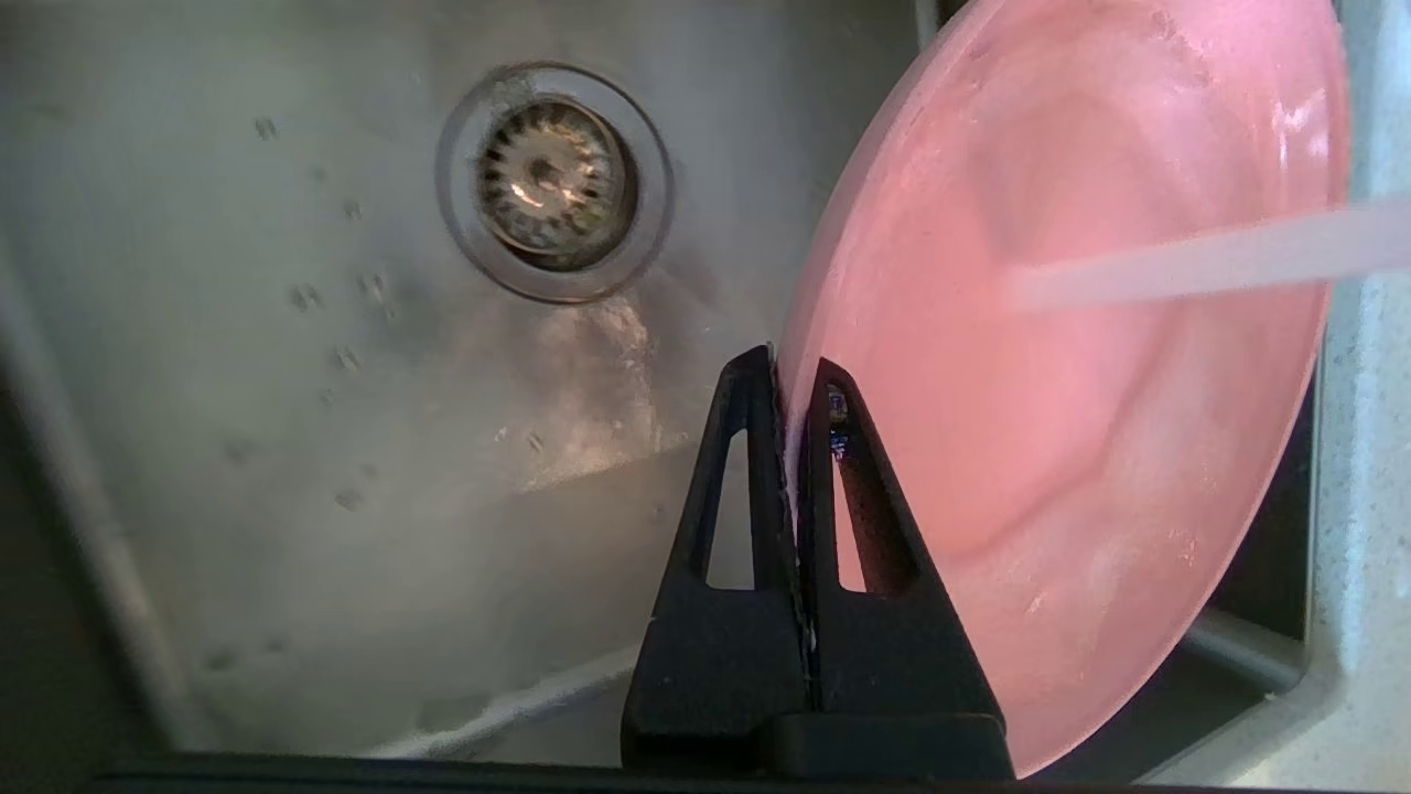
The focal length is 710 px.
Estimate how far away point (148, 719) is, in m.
0.315
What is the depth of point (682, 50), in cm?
36.8
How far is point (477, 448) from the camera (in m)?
0.366
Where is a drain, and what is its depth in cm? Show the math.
Position in the image: (516, 205)
Endpoints: (474, 262), (632, 104)
Size in pixels = √((632 − 474)² + (262 − 104)²) = 223 px
Actual size ≈ 11.5 cm
Depth = focal length × actual size / size in pixels = 710 × 11.5 / 223 = 36.6 cm
